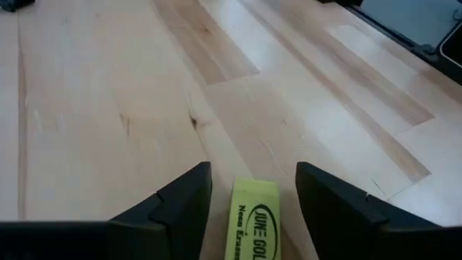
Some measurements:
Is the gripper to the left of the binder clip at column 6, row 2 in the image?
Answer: no
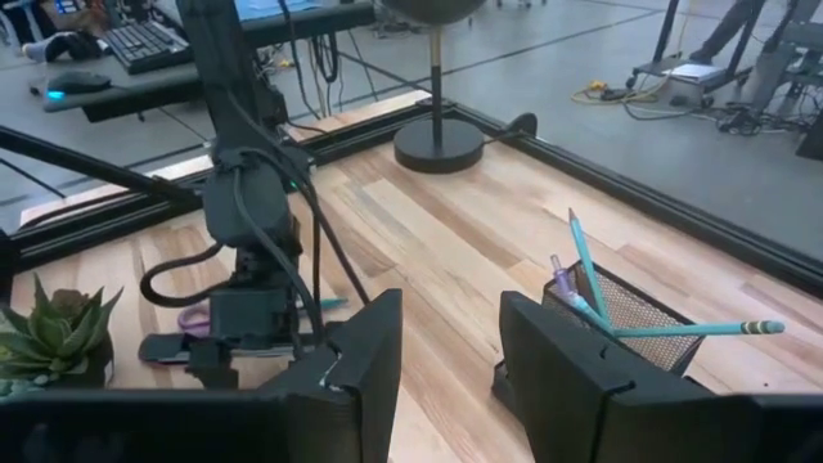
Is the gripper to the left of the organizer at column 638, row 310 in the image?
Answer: yes
